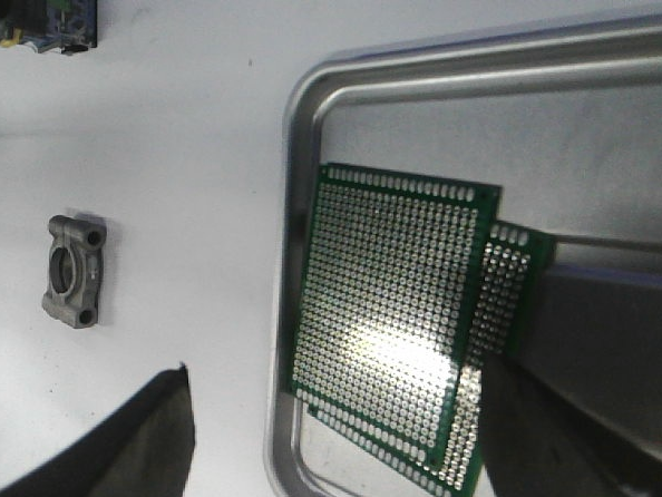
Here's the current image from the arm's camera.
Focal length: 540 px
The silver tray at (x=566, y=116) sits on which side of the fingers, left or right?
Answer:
right
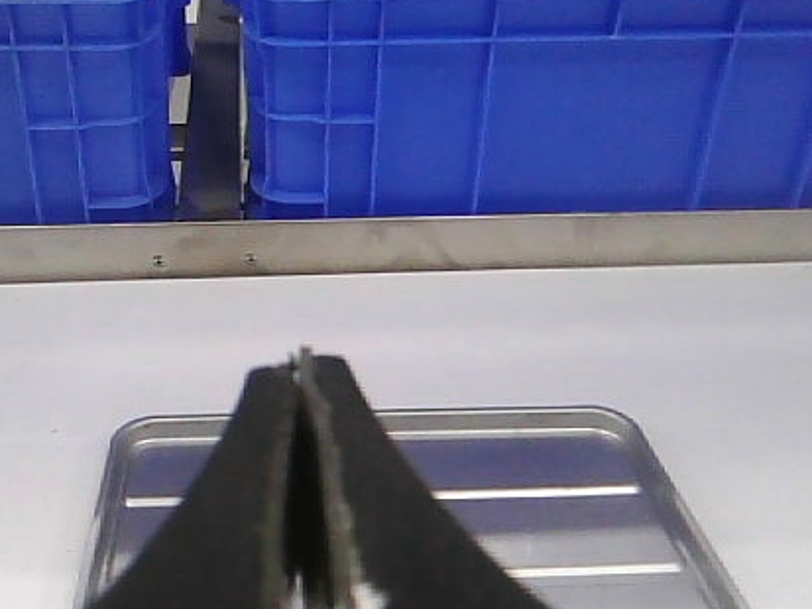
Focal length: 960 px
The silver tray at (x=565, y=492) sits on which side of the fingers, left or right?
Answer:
right
